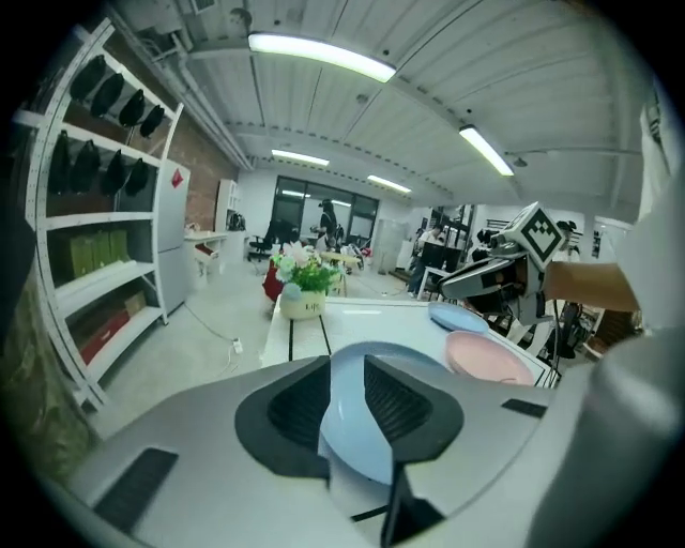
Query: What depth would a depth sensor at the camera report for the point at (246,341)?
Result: Approx. 1.27 m.
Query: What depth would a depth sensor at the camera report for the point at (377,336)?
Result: Approx. 0.41 m.
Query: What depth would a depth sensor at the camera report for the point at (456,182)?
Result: Approx. 3.10 m.
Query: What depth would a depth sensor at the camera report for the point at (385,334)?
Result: Approx. 0.43 m.
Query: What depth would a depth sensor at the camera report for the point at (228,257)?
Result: Approx. 3.28 m.
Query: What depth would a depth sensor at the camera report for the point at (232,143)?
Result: Approx. 2.24 m.
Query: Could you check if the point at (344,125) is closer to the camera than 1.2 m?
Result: No.
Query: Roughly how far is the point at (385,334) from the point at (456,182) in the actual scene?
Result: Approx. 4.40 m.
